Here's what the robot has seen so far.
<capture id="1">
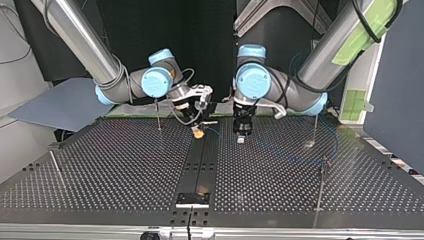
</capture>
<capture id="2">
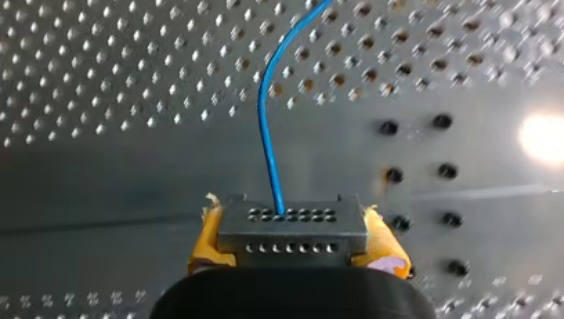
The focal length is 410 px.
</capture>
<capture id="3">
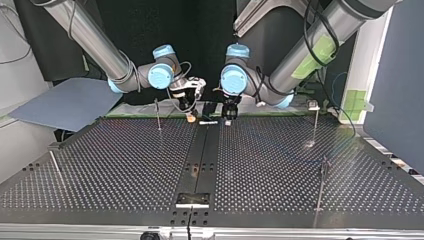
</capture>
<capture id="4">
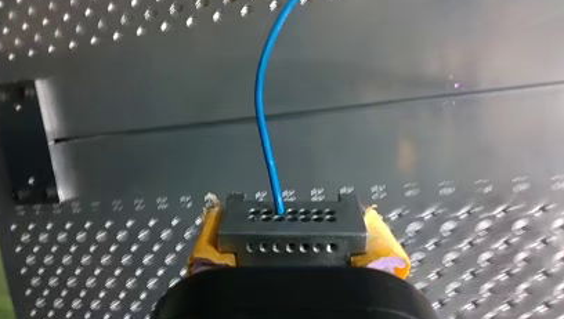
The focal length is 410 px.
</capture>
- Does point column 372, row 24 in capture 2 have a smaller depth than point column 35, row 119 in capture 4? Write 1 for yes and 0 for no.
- 1
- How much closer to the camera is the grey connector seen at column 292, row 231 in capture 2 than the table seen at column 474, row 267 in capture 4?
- 5.5 in
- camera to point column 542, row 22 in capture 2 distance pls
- 9.2 in
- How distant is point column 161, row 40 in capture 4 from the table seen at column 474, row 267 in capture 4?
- 9.9 in
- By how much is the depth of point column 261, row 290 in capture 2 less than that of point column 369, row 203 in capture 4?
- 7.3 in
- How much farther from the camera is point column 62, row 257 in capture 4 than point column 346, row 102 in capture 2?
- 3.5 in
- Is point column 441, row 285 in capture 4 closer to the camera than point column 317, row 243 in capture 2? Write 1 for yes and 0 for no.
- 0
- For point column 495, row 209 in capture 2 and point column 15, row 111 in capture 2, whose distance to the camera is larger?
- point column 15, row 111 in capture 2
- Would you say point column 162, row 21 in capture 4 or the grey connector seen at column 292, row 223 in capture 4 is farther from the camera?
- point column 162, row 21 in capture 4
